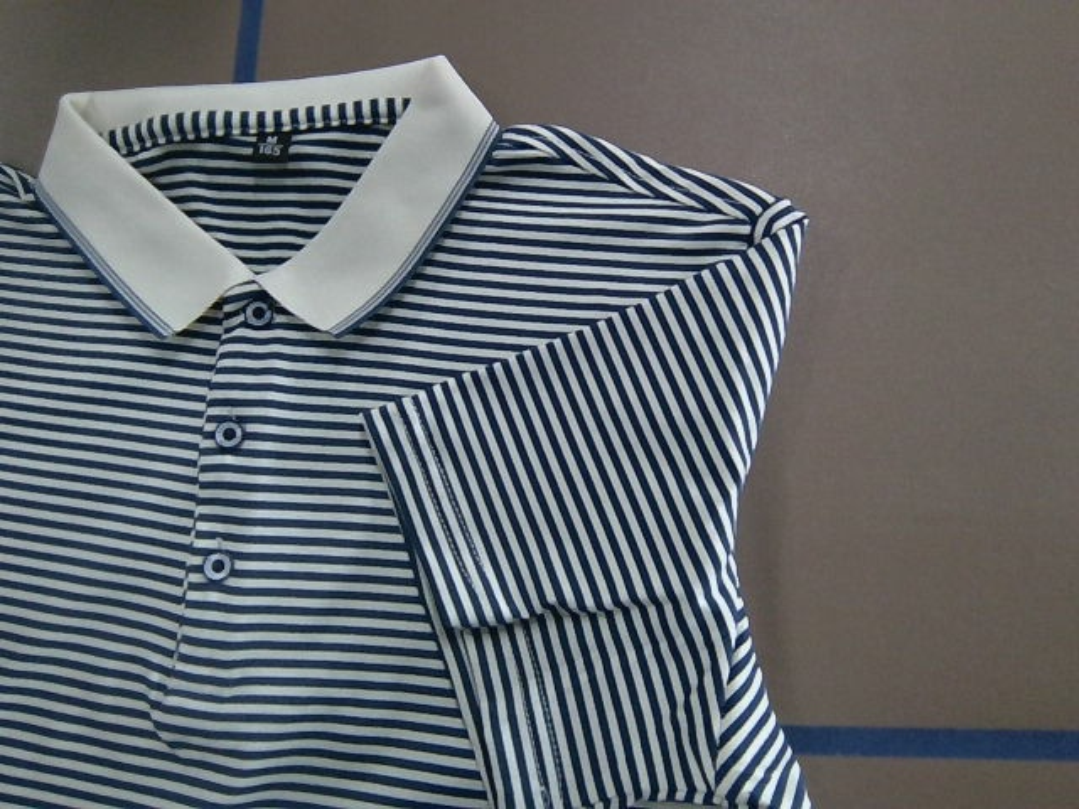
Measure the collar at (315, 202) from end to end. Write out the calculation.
True size ≈ 16.7 cm
Opposite edges: (62, 228), (466, 187)
Apparent size = √((466 - 62)² + (228 - 187)²) = 406 px
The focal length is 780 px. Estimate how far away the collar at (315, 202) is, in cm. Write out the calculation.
Distance = focal length × true size / apparent size = 780 × 16.7 / 406 = 32.1 cm
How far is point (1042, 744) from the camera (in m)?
0.264
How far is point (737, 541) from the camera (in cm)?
28.6
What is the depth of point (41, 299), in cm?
32.2
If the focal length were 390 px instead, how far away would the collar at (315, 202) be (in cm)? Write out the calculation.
Distance = focal length × true size / apparent size = 390 × 16.7 / 406 = 16.0 cm
